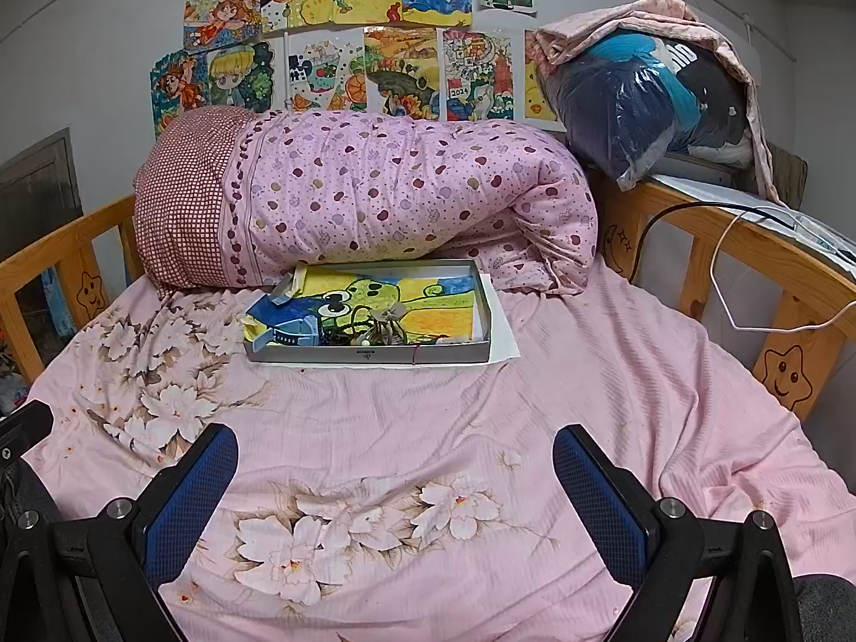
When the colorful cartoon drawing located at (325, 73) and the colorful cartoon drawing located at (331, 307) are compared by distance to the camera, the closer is the colorful cartoon drawing located at (331, 307).
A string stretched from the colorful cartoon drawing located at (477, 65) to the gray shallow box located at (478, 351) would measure 115.0 centimeters.
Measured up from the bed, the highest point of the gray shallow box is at 2.4 centimeters.
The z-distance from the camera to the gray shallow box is 48.3 centimeters.
